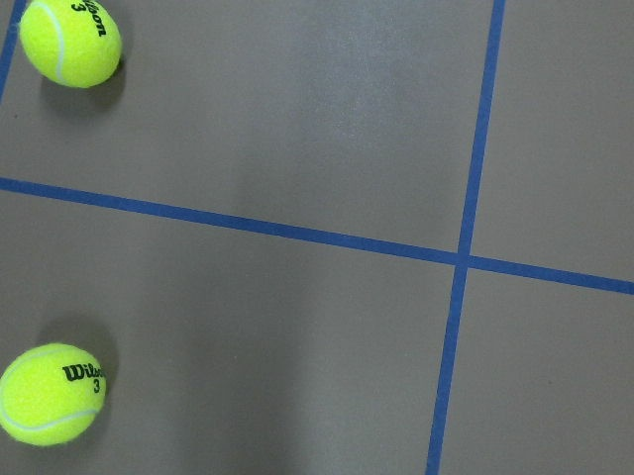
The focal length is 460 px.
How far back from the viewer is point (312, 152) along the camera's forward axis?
38.0 cm

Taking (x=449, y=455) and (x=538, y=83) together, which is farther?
(x=538, y=83)

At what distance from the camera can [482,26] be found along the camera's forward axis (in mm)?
390

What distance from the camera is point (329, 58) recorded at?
38.8 centimetres

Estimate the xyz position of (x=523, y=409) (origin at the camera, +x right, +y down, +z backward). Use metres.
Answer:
(0.164, 0.138, -0.363)

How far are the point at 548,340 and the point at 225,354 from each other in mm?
260

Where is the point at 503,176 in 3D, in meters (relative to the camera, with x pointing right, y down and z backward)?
(0.155, -0.049, -0.379)

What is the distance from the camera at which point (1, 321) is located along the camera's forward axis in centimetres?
36.6

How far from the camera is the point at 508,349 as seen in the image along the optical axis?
367mm

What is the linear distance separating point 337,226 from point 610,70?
0.269 m

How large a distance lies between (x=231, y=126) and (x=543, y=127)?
0.261 meters

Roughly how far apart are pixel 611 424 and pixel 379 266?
0.223 meters

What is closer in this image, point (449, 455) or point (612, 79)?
point (449, 455)

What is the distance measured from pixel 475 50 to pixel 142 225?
31.6cm

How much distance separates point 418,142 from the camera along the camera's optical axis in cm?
38.1

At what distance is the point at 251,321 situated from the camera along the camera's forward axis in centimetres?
36.8

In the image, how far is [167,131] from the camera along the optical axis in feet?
1.250

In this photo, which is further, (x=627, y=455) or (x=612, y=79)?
(x=612, y=79)

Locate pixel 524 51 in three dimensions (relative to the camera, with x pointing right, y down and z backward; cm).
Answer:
(17.6, -15.7, -38.8)

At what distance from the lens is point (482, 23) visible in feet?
1.281

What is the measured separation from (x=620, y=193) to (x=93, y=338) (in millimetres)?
447
